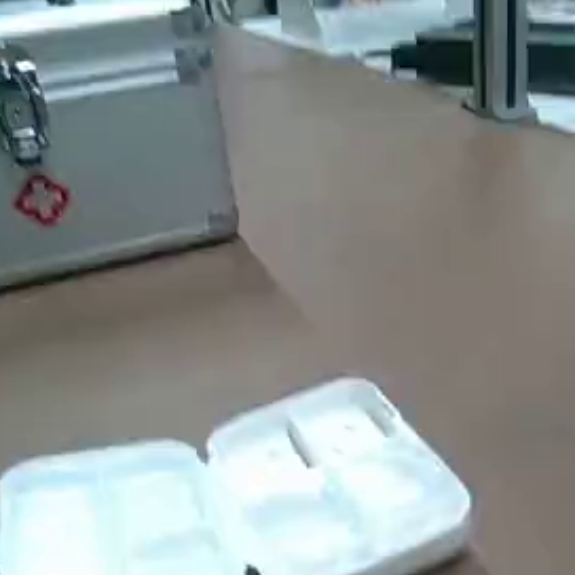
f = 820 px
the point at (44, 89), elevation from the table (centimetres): 12
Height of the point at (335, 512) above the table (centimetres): 2
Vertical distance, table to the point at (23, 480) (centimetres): 2
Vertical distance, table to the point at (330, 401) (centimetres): 2
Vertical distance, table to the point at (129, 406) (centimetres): 0
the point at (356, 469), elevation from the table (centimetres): 2
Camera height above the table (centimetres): 20
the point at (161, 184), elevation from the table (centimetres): 5
